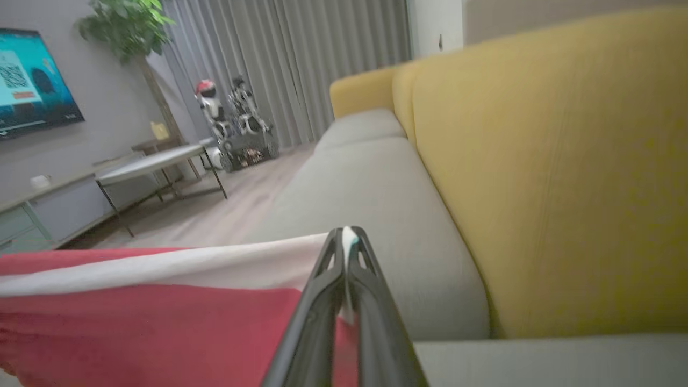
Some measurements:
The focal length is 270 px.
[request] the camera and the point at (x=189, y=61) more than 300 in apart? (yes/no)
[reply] No
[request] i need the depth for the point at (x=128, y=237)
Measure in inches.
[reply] 76.7 in
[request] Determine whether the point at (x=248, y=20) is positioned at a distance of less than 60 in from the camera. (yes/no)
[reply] No
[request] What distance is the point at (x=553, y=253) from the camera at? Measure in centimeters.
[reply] 34.7 cm
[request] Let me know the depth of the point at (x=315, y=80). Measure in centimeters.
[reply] 334.6 cm
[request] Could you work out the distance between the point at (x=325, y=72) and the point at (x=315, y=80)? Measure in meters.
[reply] 0.162 m
